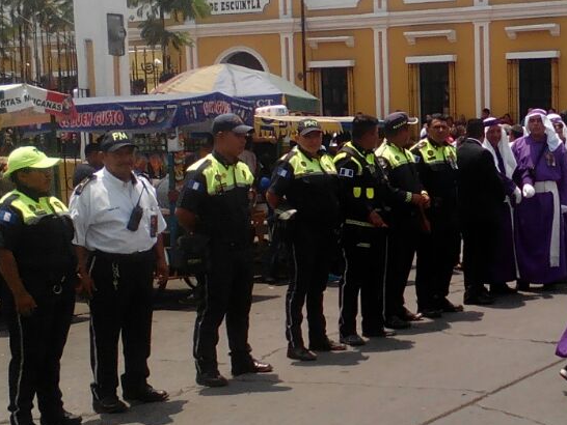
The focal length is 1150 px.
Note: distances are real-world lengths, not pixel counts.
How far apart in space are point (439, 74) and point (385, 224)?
2314 cm

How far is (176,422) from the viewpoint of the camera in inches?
285

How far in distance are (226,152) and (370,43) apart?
82.8 feet

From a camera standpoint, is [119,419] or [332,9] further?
[332,9]

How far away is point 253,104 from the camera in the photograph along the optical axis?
602 inches

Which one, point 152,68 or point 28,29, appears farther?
point 152,68

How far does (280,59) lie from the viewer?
3434 cm

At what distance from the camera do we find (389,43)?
107 ft

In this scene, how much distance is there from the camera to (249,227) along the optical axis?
330 inches

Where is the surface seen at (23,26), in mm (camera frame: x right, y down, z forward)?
(-4317, -3126, 20010)

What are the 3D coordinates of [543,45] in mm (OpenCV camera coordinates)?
(6936, -4499, 30265)

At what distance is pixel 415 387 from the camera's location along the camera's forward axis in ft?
25.5

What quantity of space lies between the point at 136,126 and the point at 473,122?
13.7 ft

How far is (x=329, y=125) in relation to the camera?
1920 cm

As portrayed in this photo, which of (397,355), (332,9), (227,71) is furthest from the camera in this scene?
(332,9)

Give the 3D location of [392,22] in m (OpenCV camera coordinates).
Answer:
(3.06, -5.39, 32.44)

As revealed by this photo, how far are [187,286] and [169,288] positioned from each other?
11.6 inches

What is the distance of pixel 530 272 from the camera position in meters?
11.9

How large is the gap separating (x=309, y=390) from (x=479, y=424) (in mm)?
1512

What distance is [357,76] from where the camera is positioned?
33308 mm

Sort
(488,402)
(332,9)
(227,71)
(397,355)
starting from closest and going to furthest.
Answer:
(488,402)
(397,355)
(227,71)
(332,9)

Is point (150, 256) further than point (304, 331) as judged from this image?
No

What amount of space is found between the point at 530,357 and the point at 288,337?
1.88 metres
